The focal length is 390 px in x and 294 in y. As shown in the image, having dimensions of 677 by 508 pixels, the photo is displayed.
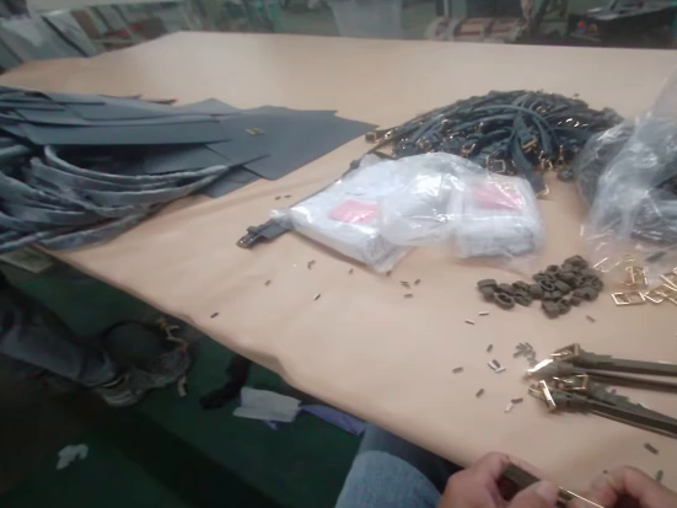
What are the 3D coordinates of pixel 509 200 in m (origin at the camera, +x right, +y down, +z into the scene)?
(0.204, -0.086, 0.447)

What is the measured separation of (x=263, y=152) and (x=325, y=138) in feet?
0.422

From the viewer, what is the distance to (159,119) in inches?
32.76

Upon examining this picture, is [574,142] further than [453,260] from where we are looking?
Yes

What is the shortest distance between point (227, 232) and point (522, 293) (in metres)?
0.421

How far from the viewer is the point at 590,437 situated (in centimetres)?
25.2

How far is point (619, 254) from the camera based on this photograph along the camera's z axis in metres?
0.385

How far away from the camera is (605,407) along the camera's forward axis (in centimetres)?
25.9

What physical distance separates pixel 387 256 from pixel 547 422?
0.906 ft

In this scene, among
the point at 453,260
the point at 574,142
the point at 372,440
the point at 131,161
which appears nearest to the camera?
the point at 372,440

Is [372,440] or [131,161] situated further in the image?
[131,161]

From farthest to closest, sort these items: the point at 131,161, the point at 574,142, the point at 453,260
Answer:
the point at 131,161 > the point at 574,142 > the point at 453,260

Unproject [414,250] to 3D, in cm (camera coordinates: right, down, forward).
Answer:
(9.2, -0.6, 46.2)

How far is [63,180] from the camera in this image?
64.3 centimetres

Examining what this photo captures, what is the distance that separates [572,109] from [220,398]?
4.341ft

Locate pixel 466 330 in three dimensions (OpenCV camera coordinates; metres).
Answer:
(0.128, 0.100, 0.363)

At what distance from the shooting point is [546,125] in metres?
0.551

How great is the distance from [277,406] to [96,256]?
2.476ft

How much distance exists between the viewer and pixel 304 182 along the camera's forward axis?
0.692 meters

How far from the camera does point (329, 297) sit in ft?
1.460

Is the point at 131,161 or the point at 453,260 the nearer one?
the point at 453,260

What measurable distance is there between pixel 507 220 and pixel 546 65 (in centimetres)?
134.9

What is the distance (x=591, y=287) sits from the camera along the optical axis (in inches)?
14.11
